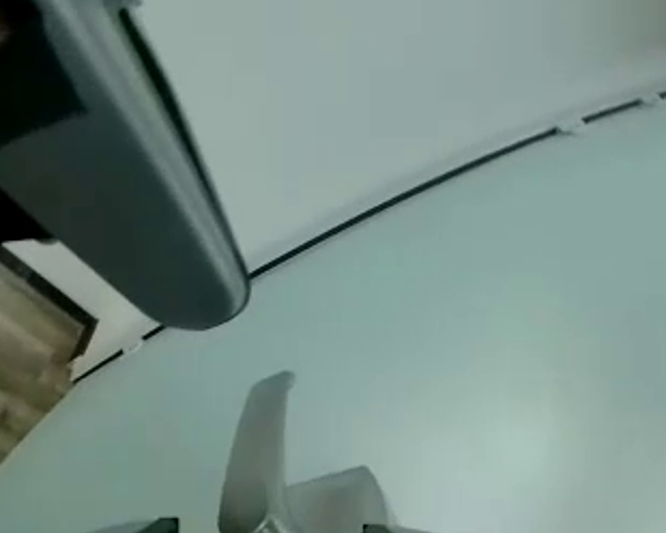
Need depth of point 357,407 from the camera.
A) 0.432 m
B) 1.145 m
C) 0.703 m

A

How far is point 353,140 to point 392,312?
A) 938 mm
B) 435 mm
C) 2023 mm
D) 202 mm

B

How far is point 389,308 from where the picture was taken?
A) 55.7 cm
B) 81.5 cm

A

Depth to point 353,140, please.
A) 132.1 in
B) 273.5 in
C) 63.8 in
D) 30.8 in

D

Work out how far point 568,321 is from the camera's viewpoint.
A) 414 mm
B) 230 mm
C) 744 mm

A

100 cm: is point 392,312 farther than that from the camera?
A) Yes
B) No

B

